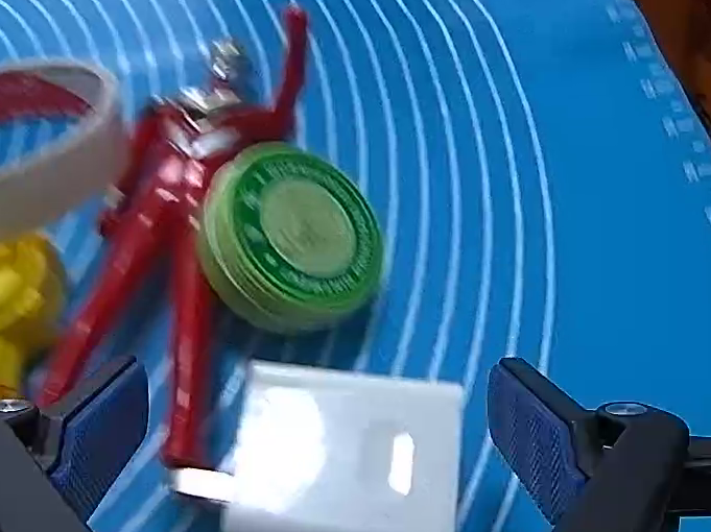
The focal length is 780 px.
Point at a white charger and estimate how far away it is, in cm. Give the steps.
Position in the image: (351, 478)
Opposite edges: (227, 458), (459, 482)
Size in the image = sqrt((459 - 227)^2 + (482 - 458)^2) = 233 px
True size: about 5.1 cm
Depth = focal length * true size / size in the image = 780 * 5.1 / 233 = 17.1 cm
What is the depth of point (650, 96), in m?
0.27
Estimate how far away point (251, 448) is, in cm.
16.5
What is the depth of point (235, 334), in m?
0.21
